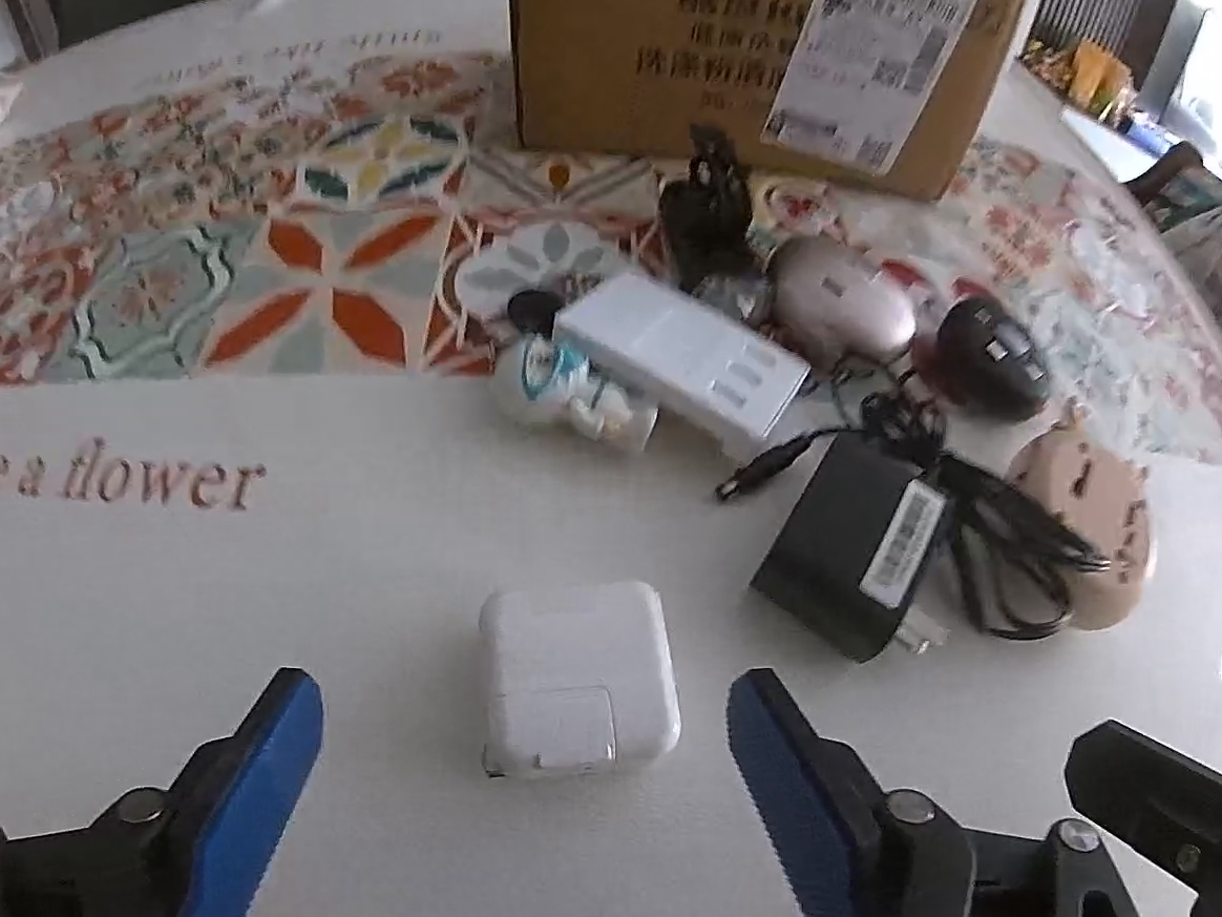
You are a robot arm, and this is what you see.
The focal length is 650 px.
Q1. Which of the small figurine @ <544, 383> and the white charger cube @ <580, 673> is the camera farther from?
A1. small figurine

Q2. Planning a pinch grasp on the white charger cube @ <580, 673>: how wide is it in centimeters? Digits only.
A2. 4.2

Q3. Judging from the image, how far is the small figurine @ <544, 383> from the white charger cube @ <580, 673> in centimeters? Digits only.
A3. 8.5

